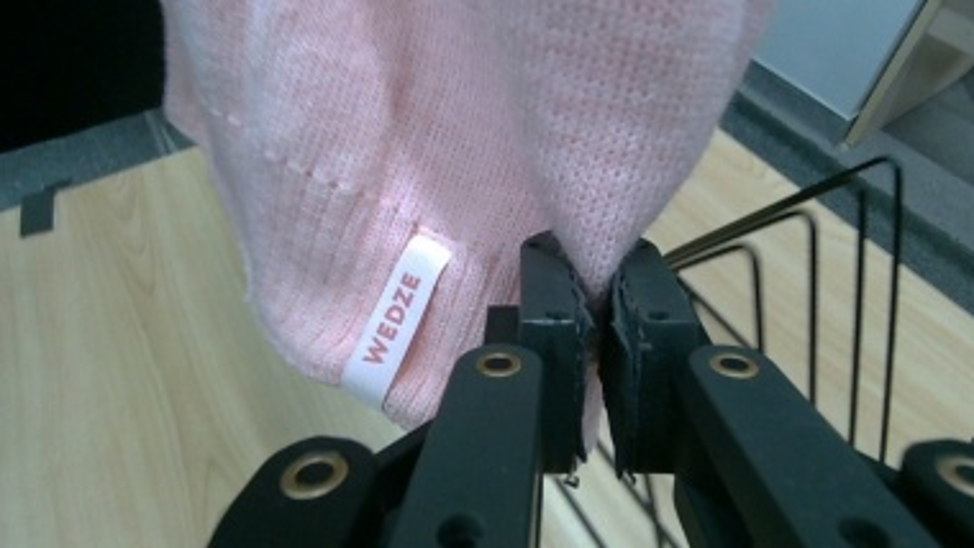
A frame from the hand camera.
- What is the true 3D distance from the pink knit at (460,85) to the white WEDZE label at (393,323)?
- 6.4 cm.
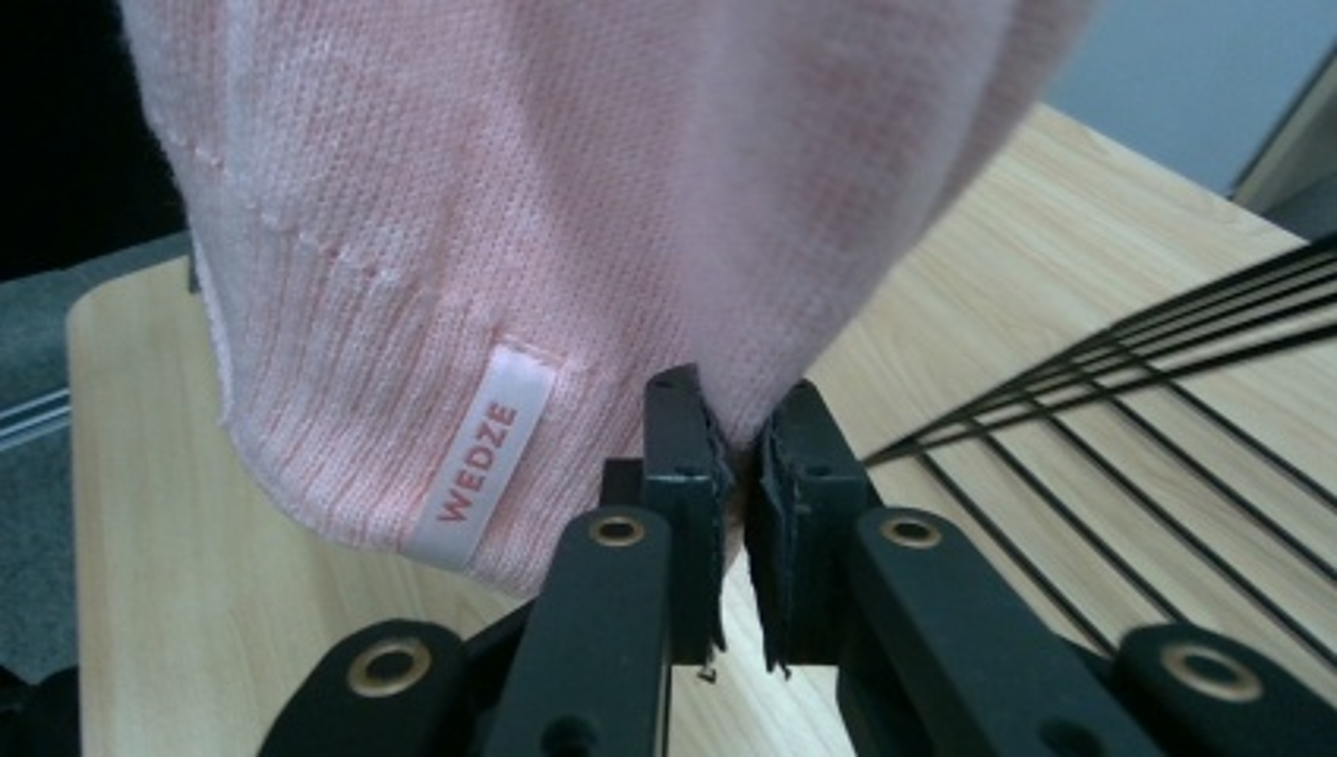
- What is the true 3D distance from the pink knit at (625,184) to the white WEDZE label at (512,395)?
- 4.5 cm.
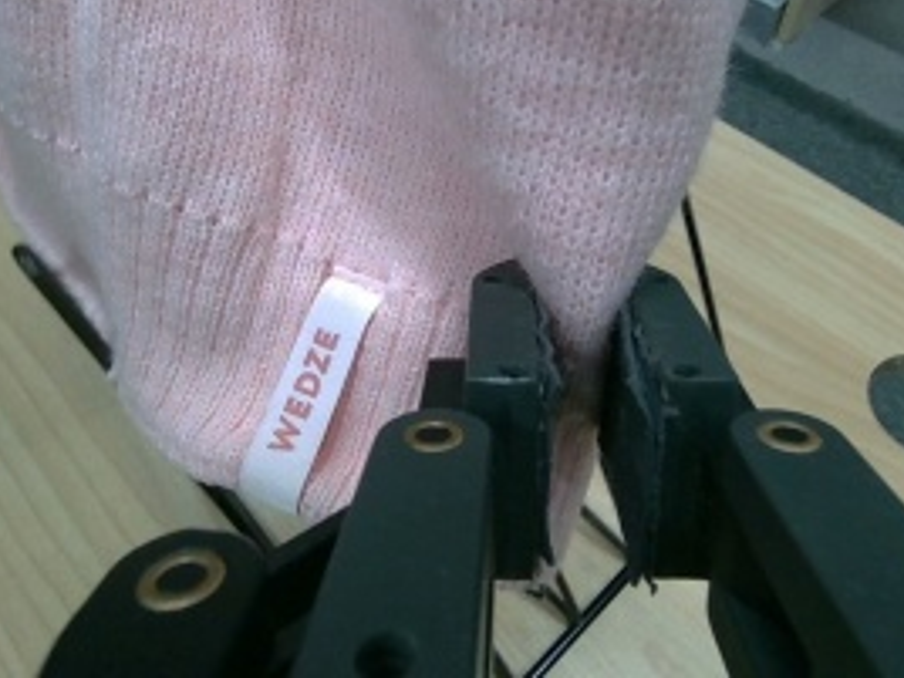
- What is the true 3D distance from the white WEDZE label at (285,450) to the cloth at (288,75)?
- 6.9 cm.
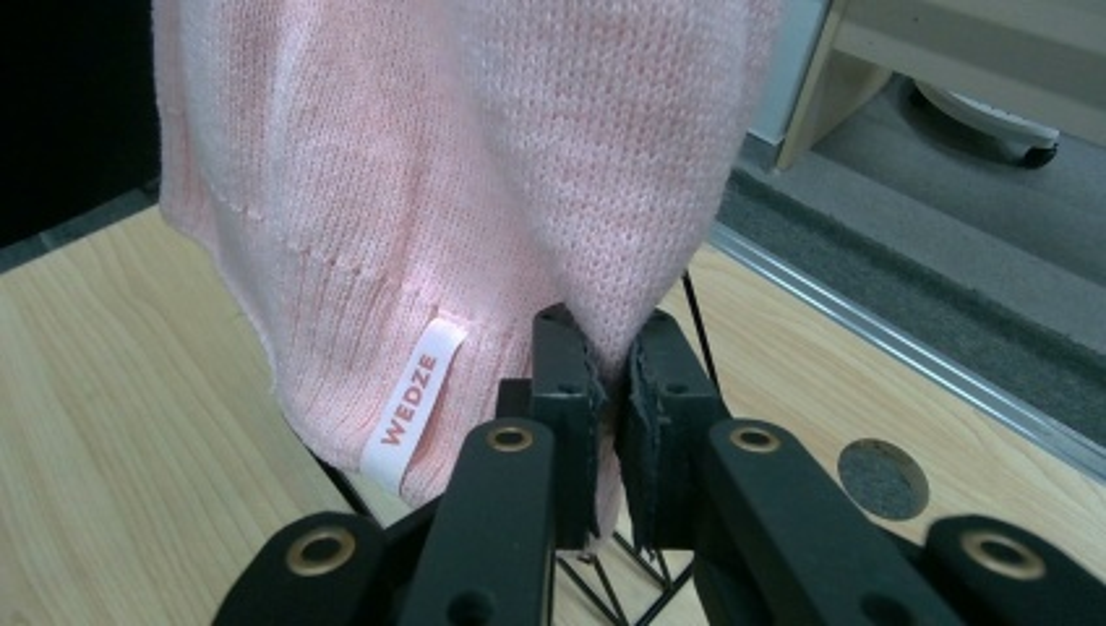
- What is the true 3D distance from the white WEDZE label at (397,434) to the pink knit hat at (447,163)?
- 6.7 cm.
